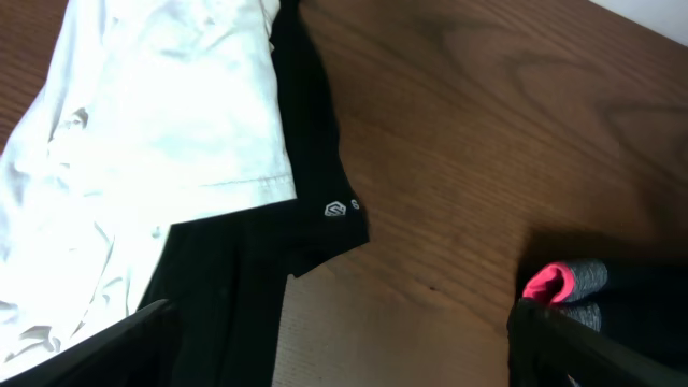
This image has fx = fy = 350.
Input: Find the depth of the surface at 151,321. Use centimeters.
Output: Close to 8.1 centimetres.
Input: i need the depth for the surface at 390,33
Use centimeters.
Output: 33.2 centimetres from the camera.
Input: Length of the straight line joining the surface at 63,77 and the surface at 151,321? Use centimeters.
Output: Roughly 28.7 centimetres.
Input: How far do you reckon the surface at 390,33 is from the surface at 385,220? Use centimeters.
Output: Close to 17.8 centimetres.
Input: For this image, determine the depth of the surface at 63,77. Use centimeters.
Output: About 27.2 centimetres from the camera.
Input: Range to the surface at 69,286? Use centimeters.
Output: 27.0 centimetres.
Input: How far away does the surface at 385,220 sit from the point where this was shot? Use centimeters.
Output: Estimated at 32.4 centimetres.
